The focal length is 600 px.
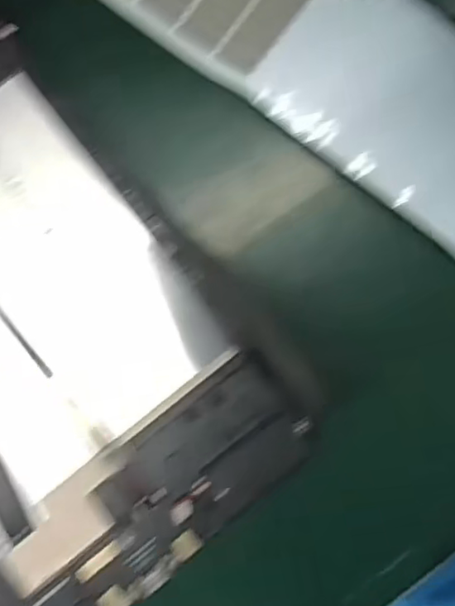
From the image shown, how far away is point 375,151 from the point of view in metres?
0.272

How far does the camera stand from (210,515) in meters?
0.217

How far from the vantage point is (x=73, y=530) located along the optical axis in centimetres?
21.4

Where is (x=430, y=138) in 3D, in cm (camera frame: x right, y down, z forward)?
(9.0, -7.4, 26.8)

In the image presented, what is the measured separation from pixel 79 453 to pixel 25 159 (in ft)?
0.354

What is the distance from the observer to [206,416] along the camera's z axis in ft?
0.705

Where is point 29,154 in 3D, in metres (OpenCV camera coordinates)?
(-0.072, -0.055, 0.210)

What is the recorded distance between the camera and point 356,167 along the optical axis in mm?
271

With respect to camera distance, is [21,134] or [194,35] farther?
[194,35]

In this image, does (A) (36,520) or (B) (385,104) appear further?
(B) (385,104)

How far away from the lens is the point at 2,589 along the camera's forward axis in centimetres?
21.4

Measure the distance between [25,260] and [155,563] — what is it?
0.115 meters

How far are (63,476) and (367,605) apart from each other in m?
0.148

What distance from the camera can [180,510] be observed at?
0.216 meters

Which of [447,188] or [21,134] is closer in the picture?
[21,134]

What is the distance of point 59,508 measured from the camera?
0.706 feet

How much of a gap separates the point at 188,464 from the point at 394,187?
5.97 inches

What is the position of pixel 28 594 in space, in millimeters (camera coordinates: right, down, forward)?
(-69, 99, 213)

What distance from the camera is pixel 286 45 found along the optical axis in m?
0.261

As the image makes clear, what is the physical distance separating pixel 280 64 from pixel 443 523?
0.214 metres
